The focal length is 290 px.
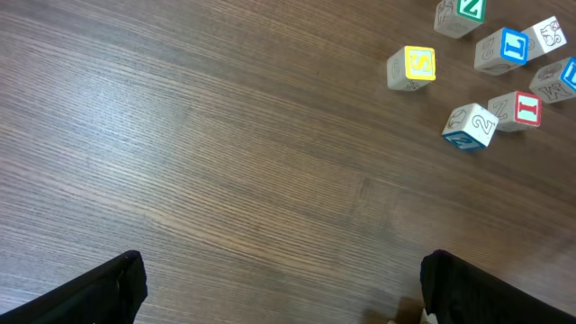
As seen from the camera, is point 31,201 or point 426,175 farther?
point 426,175

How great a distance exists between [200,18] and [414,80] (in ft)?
0.639

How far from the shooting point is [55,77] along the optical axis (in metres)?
0.226

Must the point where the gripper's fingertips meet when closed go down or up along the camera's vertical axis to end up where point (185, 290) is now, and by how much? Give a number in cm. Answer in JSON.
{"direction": "down", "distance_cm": 6.7}

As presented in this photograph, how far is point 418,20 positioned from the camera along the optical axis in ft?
0.965

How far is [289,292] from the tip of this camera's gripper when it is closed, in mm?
168

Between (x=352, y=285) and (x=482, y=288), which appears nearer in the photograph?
(x=482, y=288)

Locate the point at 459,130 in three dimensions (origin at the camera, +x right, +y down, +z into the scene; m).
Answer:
(0.153, -0.030, 0.261)

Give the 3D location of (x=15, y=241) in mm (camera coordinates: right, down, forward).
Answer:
(-199, 57, 211)

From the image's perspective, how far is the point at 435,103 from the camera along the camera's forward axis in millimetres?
289

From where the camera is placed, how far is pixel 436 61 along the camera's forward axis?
11.56 inches

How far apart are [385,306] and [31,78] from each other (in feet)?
1.137

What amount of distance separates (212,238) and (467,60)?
30.5cm

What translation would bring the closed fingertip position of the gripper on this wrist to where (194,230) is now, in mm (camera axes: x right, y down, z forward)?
(-75, 21, 140)

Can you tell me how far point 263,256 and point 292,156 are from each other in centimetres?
8.9

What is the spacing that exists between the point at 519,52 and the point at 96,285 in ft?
1.192

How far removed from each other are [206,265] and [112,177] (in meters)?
0.102

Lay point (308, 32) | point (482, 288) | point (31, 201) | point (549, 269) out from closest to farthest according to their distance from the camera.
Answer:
point (482, 288), point (31, 201), point (308, 32), point (549, 269)

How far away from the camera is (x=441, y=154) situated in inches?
11.23

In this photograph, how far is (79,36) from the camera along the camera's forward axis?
0.232 metres

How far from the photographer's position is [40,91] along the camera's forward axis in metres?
0.223

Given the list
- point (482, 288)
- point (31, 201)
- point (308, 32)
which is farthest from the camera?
point (308, 32)

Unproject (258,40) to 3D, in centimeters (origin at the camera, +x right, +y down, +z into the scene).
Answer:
(-2.7, -10.9, 26.0)

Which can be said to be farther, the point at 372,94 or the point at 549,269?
the point at 549,269

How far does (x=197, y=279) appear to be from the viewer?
0.762 ft

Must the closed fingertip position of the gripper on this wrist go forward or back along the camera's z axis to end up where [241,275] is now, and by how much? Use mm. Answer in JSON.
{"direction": "forward", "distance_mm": 144}

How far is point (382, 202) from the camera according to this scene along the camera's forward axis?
26.9 centimetres
